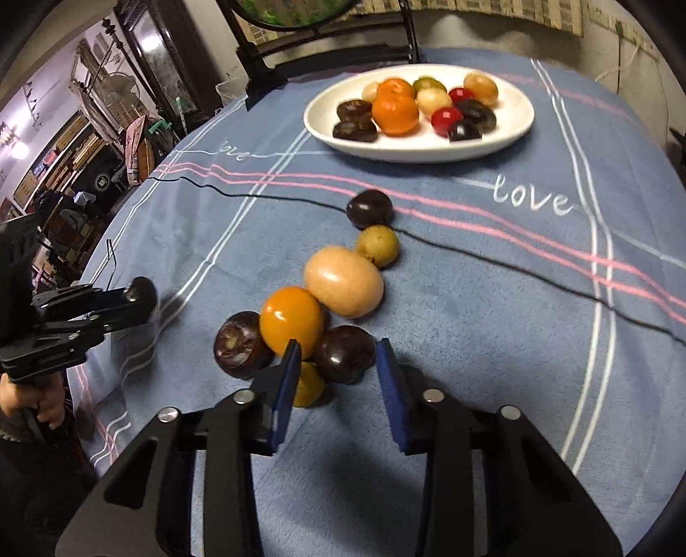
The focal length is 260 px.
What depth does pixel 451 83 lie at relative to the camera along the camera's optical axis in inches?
10.17

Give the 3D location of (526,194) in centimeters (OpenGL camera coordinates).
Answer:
(14.2, 6.5, -15.7)

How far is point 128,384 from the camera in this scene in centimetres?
16.0

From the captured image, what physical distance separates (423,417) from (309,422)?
0.262 ft

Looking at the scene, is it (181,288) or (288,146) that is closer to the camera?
(181,288)

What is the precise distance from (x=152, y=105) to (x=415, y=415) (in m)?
2.346

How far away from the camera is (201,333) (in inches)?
7.23

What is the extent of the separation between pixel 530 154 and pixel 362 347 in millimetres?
224

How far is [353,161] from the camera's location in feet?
0.773

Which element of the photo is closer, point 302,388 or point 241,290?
point 302,388

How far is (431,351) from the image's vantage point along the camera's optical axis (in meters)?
0.133

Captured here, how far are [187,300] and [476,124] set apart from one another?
0.315m

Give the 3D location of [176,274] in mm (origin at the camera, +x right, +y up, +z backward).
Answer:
(-163, 5, -228)

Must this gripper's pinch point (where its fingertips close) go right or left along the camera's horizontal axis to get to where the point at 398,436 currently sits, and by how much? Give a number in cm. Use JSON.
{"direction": "right", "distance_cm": 1.7}

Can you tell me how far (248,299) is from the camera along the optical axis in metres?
0.190

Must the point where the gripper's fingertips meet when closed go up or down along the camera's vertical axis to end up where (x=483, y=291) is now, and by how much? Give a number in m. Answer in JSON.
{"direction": "up", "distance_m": 0.030}

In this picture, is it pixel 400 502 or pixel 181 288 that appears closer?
pixel 400 502

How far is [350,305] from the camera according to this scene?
5.33 inches

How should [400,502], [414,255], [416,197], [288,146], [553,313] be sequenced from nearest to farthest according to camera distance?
[400,502] < [553,313] < [414,255] < [416,197] < [288,146]

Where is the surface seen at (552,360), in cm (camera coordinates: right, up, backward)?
(11.6, -4.4, -10.3)

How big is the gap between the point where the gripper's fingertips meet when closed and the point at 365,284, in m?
0.037

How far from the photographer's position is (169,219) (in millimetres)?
289

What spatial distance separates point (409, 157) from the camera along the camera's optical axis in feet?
0.601

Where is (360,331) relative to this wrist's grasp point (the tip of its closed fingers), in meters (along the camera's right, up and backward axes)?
(0.009, 0.010, -0.006)

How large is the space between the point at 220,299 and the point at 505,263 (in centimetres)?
20.9

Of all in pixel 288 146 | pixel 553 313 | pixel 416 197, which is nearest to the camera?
pixel 553 313

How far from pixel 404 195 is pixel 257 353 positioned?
0.155 metres
